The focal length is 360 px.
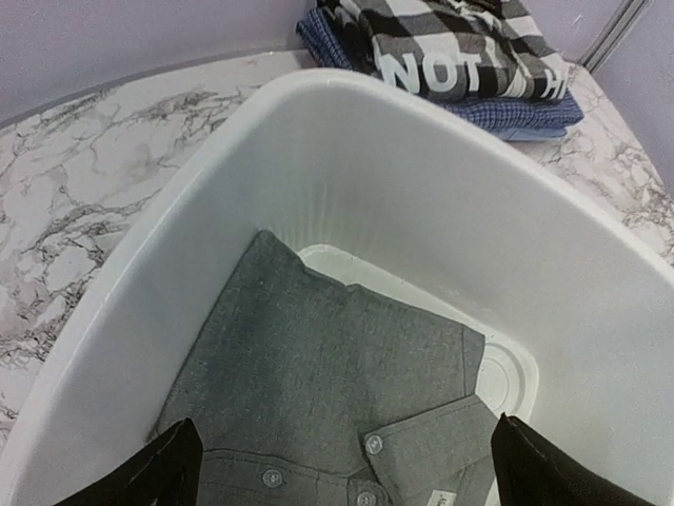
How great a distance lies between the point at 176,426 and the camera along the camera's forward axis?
0.084 m

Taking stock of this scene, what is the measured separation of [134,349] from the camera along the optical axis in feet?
0.403

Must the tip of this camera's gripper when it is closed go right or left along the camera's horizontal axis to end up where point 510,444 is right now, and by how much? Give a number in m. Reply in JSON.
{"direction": "right", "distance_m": 0.045}

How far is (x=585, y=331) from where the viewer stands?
20.3cm

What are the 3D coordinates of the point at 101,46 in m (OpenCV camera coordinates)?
(-0.299, -0.263, 0.314)

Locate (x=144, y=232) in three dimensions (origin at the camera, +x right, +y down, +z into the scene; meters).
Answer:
(-0.070, -0.010, 0.112)

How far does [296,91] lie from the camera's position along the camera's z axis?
0.479 feet

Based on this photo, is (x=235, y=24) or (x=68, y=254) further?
(x=235, y=24)

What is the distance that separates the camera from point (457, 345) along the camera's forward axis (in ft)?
0.796

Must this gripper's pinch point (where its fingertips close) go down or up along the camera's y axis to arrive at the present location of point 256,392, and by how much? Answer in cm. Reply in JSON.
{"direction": "down", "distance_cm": 2.5}

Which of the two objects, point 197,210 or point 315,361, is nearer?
point 197,210

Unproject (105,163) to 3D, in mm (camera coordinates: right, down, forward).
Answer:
(-251, -101, 308)

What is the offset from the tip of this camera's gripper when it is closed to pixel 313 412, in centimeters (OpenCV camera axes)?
(-2.0, 4.1, 11.3)

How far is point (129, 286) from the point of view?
0.108 metres

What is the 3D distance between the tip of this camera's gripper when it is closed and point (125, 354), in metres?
0.092

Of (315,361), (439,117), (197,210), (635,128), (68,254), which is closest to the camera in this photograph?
(197,210)

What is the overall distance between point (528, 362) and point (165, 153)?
1.285 ft

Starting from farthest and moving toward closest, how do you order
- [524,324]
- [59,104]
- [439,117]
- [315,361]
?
1. [59,104]
2. [524,324]
3. [315,361]
4. [439,117]

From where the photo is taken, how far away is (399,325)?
0.778 feet

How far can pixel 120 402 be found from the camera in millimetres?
124

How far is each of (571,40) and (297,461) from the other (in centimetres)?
76.9

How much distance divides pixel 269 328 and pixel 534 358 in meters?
0.218

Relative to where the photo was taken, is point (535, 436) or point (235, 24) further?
point (235, 24)

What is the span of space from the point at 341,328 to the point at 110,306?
5.96 inches

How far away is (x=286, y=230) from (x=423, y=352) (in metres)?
0.123

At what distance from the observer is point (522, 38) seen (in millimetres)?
312

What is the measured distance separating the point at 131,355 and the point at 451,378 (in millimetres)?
198
